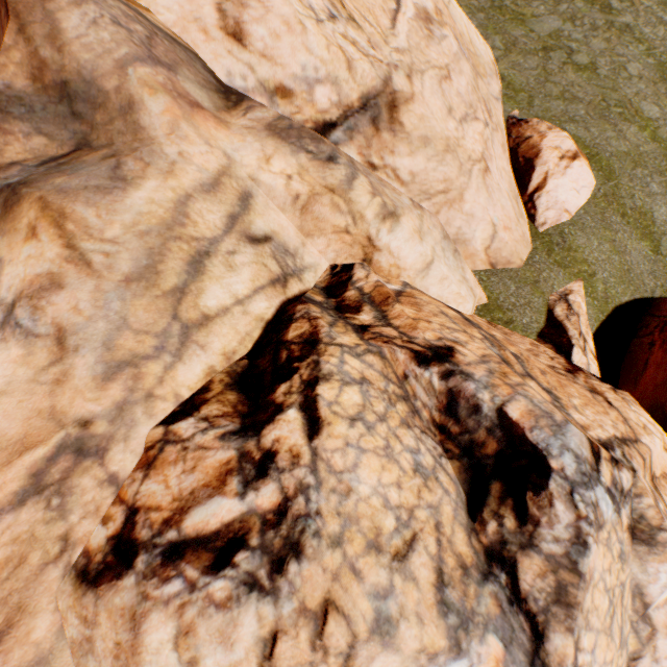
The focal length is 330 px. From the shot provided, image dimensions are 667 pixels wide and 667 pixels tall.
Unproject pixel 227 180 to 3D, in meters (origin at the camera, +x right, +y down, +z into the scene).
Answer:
(-1.62, -2.33, 5.10)

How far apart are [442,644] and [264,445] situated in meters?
1.95

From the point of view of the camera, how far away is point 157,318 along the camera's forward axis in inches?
147

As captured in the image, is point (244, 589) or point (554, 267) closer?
point (244, 589)

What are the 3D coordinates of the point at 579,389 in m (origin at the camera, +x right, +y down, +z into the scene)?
(4.13, 0.94, 5.59)

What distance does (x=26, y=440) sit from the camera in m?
3.03

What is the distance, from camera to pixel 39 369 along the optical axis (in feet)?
10.9

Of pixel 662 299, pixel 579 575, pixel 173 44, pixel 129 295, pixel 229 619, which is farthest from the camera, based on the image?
pixel 662 299

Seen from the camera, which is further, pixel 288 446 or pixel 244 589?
pixel 288 446

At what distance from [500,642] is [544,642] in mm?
475

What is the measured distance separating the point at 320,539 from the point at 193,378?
2237 mm

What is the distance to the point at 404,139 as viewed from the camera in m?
7.58

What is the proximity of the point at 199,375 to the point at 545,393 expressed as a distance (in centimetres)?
462

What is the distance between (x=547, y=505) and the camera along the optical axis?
11.0ft

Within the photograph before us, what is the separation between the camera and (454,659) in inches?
93.0

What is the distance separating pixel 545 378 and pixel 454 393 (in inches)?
81.1

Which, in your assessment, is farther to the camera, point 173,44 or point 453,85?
point 453,85

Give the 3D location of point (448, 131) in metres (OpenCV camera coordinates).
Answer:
(2.73, -4.79, 7.91)

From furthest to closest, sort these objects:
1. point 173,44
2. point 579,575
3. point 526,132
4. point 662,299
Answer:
1. point 526,132
2. point 662,299
3. point 173,44
4. point 579,575

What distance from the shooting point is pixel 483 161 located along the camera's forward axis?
27.1 ft

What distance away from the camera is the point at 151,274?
387cm

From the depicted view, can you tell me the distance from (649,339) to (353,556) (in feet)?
30.2

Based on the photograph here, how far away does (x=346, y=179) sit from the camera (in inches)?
221
